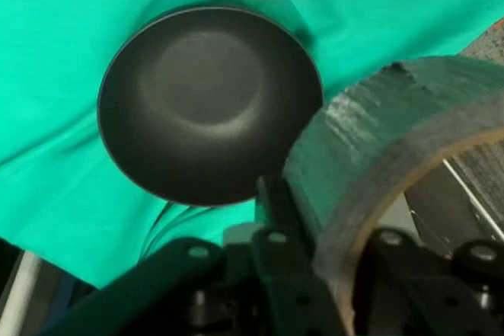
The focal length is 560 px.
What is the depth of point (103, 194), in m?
0.535
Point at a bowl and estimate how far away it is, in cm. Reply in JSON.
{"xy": [210, 100], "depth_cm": 47.0}
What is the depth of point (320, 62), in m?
0.460
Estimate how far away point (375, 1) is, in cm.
43.0
